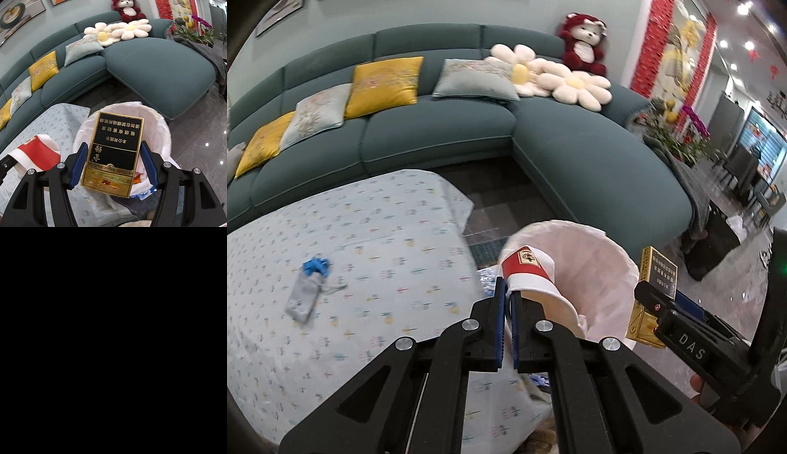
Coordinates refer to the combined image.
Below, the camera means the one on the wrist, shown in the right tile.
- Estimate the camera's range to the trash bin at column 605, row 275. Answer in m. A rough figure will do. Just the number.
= 0.38
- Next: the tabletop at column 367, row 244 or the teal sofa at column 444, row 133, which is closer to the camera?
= tabletop
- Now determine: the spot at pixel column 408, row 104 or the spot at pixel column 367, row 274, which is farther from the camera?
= spot at pixel column 408, row 104
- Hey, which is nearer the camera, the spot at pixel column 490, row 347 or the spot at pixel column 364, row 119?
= spot at pixel column 490, row 347
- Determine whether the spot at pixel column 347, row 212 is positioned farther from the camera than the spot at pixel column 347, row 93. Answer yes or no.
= No
